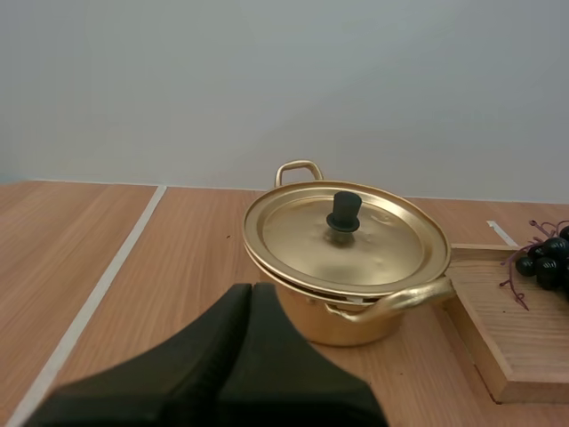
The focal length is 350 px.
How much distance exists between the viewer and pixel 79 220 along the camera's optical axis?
403 millimetres

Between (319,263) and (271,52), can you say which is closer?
(319,263)

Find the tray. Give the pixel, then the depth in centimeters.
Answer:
(507,348), 27.1 centimeters

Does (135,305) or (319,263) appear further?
(135,305)

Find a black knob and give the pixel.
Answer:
(342, 212)

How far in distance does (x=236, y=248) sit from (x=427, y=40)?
324 millimetres

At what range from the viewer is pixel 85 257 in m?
0.35

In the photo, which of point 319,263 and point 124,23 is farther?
point 124,23

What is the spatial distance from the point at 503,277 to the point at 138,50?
0.47 m

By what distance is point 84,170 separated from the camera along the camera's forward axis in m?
0.47

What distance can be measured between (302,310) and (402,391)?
0.297 feet

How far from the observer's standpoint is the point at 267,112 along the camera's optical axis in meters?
0.44

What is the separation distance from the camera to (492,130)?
0.46 metres

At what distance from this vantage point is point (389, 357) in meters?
0.27

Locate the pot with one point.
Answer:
(351, 307)

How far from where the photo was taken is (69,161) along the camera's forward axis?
0.47 m

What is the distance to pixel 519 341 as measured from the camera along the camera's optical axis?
0.28 m

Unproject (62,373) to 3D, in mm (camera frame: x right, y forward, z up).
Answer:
(-160, 239, -113)

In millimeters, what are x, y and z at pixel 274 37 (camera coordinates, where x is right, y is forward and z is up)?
(-19, 392, 198)

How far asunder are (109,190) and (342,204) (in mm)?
348
